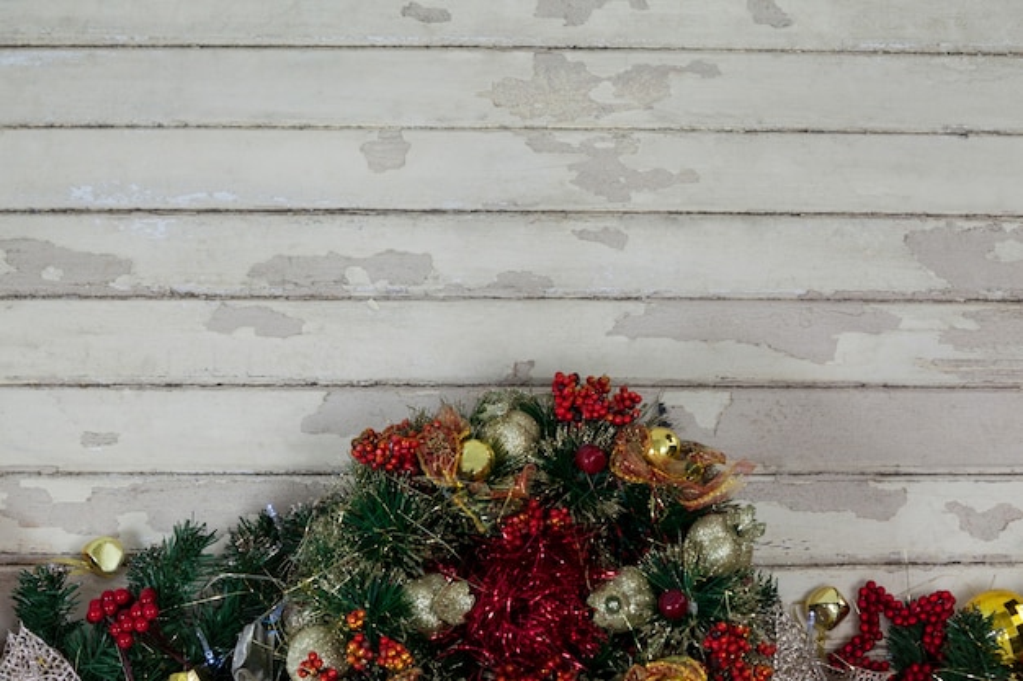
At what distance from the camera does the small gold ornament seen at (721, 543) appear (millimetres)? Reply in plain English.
The z-distance from the camera to the small gold ornament seen at (721, 543) is 1027 mm.
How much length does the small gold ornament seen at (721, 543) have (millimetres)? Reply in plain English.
The maximum extent of the small gold ornament seen at (721, 543) is roughly 62 mm.
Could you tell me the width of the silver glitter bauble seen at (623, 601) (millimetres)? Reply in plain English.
To grasp the silver glitter bauble seen at (623, 601), the gripper must open about 45 mm.
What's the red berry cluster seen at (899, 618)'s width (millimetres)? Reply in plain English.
The real width of the red berry cluster seen at (899, 618) is roughly 84 mm.
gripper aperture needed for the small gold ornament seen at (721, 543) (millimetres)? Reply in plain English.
The width of the small gold ornament seen at (721, 543) is 44 mm.
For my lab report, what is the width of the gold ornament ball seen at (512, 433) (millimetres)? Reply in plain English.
To grasp the gold ornament ball seen at (512, 433), the gripper must open about 40 mm.
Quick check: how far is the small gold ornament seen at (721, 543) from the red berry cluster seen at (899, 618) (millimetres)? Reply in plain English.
Measured in 3D, the distance from the small gold ornament seen at (721, 543) to the red berry cluster seen at (899, 618) is 226 mm.
